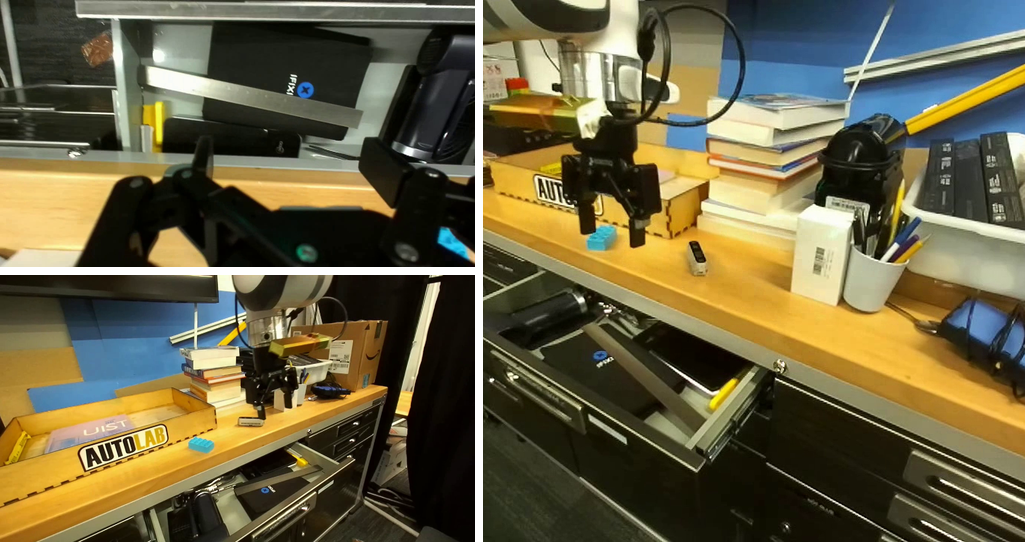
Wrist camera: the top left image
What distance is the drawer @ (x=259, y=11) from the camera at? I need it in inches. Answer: That's 11.6 in.
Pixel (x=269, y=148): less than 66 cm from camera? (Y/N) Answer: Y
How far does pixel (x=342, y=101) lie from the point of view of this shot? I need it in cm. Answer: About 35.2 cm.
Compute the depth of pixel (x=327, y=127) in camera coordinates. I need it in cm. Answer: That's 36.1 cm.
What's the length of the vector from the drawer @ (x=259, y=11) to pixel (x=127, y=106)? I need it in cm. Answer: About 20.5 cm apart.
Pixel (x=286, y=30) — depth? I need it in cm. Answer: Maybe 33.4 cm.
